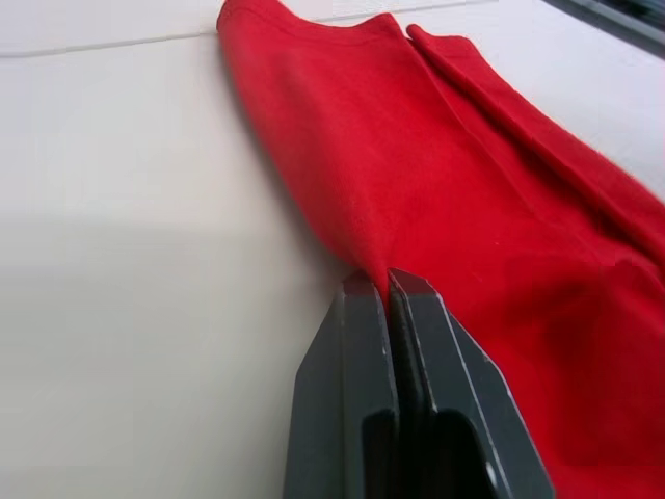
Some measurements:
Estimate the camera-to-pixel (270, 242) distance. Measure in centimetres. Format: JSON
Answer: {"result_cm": 10.8}
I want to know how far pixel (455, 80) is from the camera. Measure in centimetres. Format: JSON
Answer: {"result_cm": 19.5}
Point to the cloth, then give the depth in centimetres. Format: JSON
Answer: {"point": [457, 187], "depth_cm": 13.8}
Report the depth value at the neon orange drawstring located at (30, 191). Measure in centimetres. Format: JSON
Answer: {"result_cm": null}
